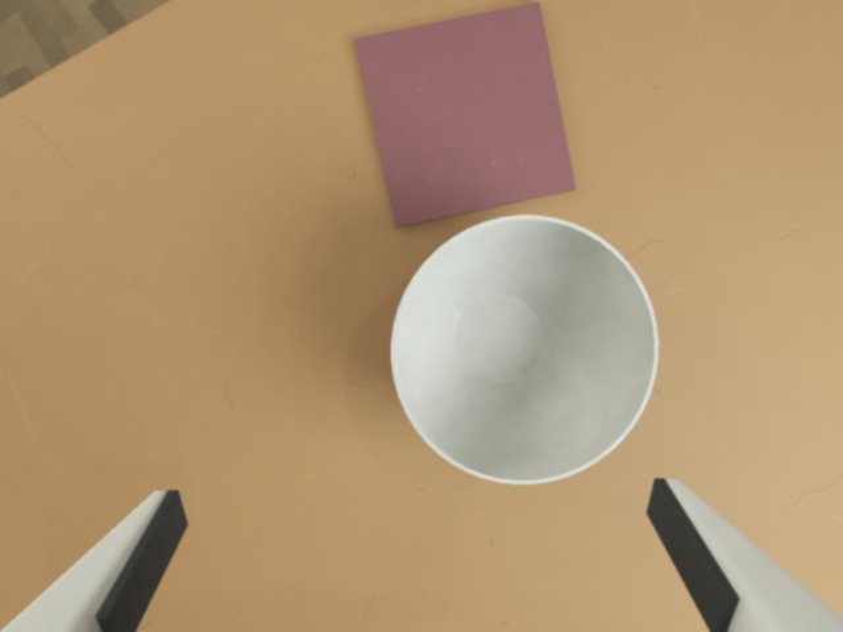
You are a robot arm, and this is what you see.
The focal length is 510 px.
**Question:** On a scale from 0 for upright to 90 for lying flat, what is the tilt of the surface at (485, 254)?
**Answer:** 37°

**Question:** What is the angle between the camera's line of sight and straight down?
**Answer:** 4°

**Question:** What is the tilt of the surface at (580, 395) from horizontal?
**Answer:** 55°

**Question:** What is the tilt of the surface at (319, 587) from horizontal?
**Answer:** 0°

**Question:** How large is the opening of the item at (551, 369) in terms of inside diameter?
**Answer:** 8.4 cm

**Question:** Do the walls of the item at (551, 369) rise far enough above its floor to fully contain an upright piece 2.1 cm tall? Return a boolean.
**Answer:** true

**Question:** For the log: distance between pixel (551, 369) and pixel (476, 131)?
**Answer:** 10.0 cm

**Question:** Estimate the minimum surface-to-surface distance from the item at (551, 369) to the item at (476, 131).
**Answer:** 2.2 cm

